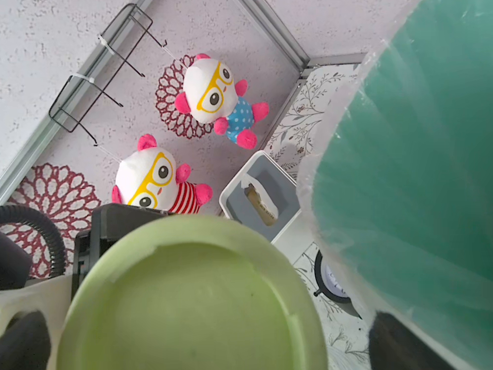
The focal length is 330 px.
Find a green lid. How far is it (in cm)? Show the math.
Pixel: (192, 359)
Endpoints: (63, 331), (321, 331)
Apparent span = 321 − 63 = 258 px
True span ≈ 7.0 cm
Distance from the camera = focal length × true span / apparent span = 330 × 7.0 / 258 = 9.0 cm
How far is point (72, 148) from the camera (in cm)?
62.7
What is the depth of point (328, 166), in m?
0.202
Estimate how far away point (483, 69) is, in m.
0.221
